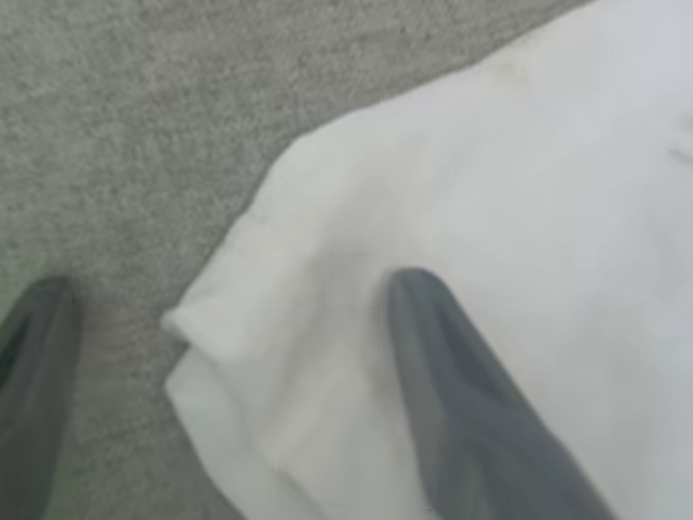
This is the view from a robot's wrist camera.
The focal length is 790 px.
pixel (344, 326) depth from viewpoint (cm): 10.3
viewer distance to pixel (405, 154) (cm): 11.0
pixel (241, 196) ↔ pixel (58, 499) distance (cm): 4.4
Distance (pixel (299, 402), pixel (121, 339)) (cm): 2.4
camera range to pixel (445, 127) (cm): 11.2
pixel (58, 499) depth (from camera) (cm): 9.1
distance camera to pixel (299, 402) (cm): 9.9
